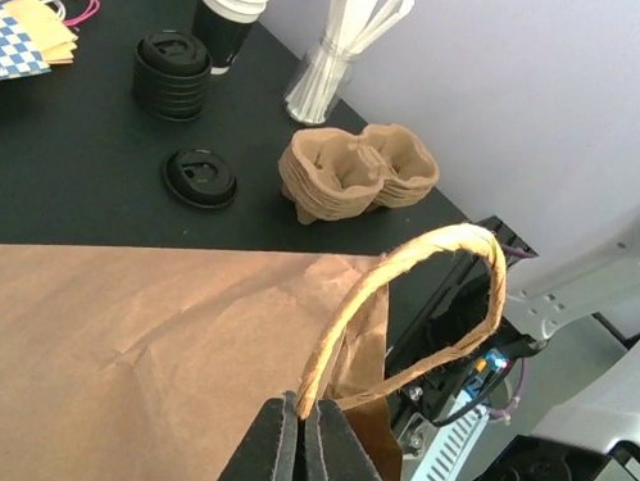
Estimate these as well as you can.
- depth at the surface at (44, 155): 49.9 cm
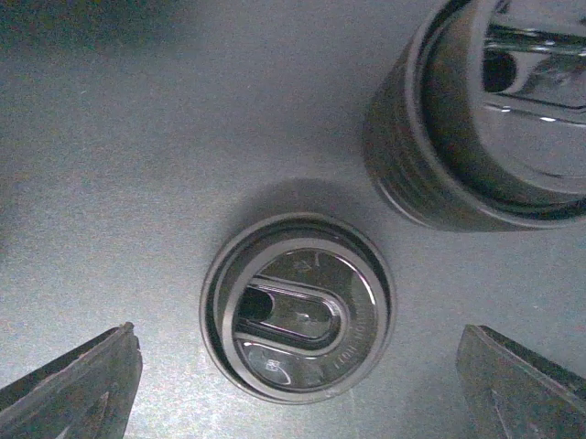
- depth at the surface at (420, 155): 11.6 cm
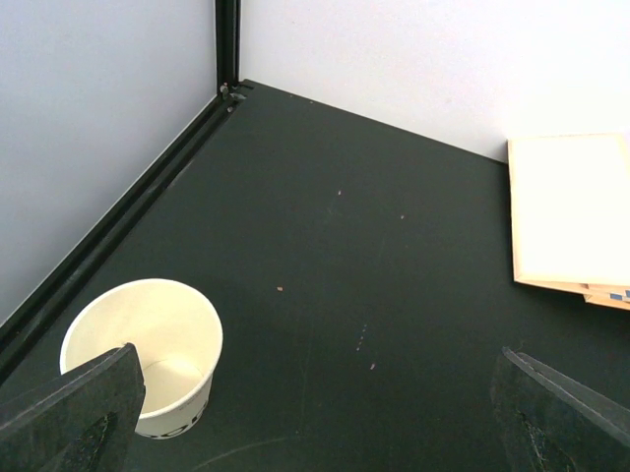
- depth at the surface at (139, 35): 42.4 cm
